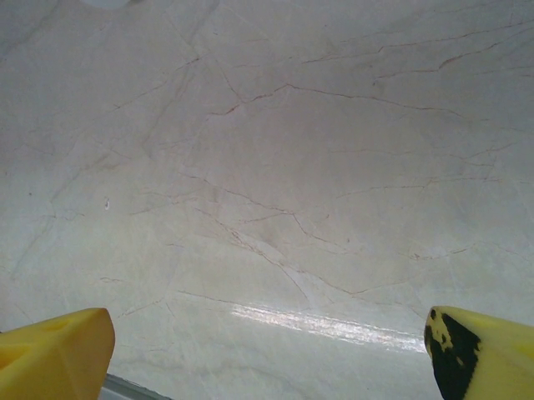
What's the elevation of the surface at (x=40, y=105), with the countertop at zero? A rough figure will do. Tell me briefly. Relative to the countertop, the height of the surface at (x=40, y=105) is 0 inches.
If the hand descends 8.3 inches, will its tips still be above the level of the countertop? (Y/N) N
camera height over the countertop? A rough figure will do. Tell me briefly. The camera is 8 inches above the countertop.
